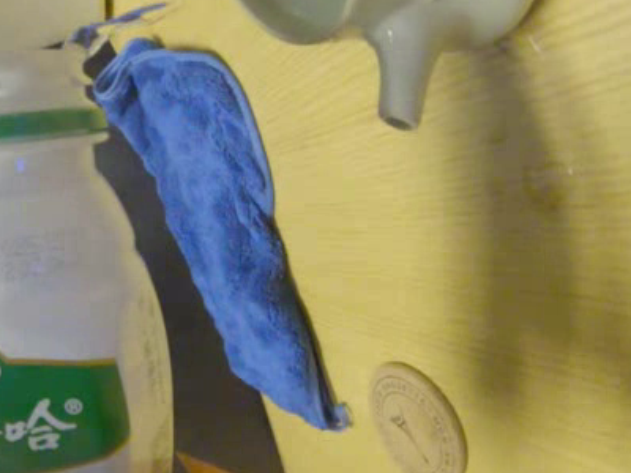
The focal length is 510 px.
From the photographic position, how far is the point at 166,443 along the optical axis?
11.1cm

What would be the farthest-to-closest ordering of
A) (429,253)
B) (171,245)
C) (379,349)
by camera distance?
(171,245) > (379,349) > (429,253)

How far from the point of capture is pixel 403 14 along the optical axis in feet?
0.38

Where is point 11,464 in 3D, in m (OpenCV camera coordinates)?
(-0.053, 0.052, 0.075)

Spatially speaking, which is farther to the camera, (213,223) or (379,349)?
(213,223)

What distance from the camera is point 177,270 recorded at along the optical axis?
60.0 cm

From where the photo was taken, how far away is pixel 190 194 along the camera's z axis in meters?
0.46

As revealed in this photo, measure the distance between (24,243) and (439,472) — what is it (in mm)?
327

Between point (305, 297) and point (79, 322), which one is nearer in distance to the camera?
point (79, 322)

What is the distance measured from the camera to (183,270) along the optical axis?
1.972 ft

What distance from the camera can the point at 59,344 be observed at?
7.8 centimetres

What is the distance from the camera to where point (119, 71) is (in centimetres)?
42.3

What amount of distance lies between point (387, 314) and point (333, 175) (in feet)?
0.33

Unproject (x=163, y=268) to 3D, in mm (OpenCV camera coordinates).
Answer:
(-185, 45, 592)

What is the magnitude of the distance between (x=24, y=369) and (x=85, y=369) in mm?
12

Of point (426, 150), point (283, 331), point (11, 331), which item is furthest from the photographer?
point (283, 331)

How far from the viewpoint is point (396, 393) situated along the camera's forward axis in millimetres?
339

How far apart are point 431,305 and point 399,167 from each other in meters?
0.08

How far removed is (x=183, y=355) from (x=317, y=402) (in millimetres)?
251

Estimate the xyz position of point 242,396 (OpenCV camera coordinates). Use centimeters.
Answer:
(-8.6, 24.5, 66.2)

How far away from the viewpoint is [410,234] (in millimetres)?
265

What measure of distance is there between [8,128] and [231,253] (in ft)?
1.18

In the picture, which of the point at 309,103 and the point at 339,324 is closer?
the point at 309,103
